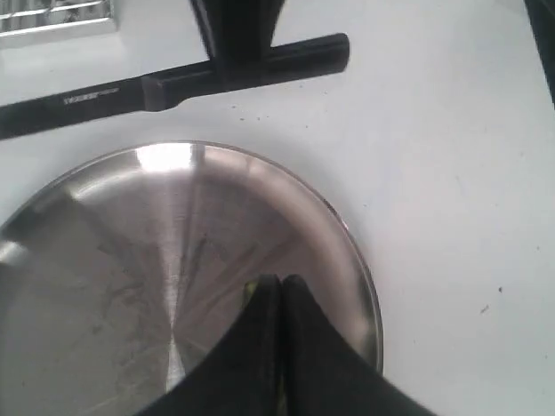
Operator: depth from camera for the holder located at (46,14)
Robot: 36.8 cm.
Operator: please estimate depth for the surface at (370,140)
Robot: 33.4 cm.
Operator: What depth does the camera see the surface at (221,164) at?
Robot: 31.9 cm.
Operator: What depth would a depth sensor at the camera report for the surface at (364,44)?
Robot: 37.4 cm.
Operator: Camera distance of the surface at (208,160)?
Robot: 32.1 cm.
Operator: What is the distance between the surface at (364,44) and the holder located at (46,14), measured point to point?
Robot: 27.1 cm.
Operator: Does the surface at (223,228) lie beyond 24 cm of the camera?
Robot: Yes.
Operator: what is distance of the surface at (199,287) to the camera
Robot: 28.7 cm.
